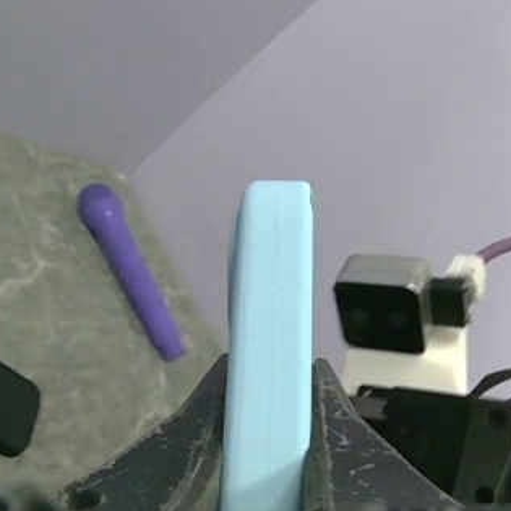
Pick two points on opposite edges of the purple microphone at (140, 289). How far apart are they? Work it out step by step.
Real size ≈ 23.2 cm
Edges: (89, 185), (175, 358)
Size in the image = √((175 - 89)² + (358 - 185)²) = 193 px
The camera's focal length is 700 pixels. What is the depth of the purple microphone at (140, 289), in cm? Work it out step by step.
Distance = focal length · real size / size in the image = 700 · 23.2 / 193 = 84.1 cm
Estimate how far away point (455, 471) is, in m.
0.276
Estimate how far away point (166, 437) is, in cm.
9.7
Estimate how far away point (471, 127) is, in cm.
85.1
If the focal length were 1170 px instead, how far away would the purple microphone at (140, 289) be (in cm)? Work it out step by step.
Distance = focal length · real size / size in the image = 1170 · 23.2 / 193 = 140.6 cm
